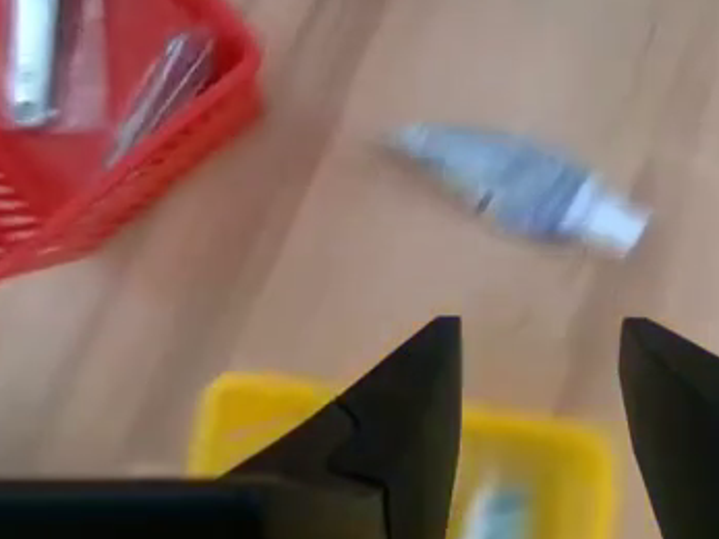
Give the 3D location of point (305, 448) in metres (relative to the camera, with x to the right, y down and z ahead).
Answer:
(-0.005, 0.017, 0.068)

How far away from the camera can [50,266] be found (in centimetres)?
25.2

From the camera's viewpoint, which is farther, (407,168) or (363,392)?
(407,168)

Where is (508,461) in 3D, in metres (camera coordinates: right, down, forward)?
(0.048, 0.061, 0.213)

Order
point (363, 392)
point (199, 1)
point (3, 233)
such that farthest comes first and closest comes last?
point (3, 233), point (199, 1), point (363, 392)

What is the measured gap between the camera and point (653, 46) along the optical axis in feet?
0.74

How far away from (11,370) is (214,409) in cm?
10.8

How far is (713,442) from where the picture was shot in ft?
0.22

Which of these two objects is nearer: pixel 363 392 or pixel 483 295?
pixel 363 392

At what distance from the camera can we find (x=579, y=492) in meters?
0.19

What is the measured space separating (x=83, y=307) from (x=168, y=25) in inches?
4.11

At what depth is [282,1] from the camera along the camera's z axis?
0.25m

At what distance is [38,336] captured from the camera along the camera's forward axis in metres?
0.26

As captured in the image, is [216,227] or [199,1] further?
[216,227]

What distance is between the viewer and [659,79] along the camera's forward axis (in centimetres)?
22.4

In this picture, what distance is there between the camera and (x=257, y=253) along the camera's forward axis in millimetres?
246

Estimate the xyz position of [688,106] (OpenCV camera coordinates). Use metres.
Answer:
(0.117, -0.058, 0.221)

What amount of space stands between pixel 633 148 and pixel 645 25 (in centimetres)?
4.6

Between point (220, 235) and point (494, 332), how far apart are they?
102mm

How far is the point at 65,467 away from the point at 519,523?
0.16 metres

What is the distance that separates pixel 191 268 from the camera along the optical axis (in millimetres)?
250

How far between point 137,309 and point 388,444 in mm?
201

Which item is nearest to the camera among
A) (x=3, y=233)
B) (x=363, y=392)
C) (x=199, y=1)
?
(x=363, y=392)
